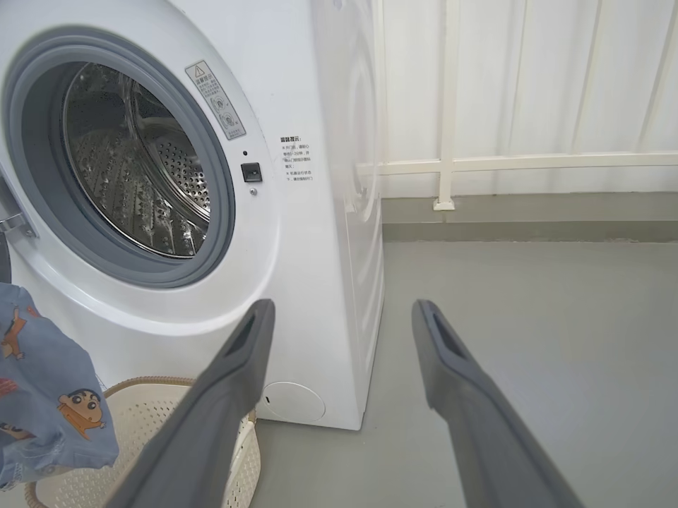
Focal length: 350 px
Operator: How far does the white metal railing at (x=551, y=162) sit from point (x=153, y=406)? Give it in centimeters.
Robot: 119.0
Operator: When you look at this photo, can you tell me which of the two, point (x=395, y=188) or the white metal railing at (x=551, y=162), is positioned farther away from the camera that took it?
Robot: point (x=395, y=188)
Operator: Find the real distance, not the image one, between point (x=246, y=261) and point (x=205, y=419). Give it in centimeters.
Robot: 40.1
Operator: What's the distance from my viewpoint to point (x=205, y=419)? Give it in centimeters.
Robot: 6.3
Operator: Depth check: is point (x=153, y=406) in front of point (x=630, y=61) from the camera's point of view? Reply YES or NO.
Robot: YES
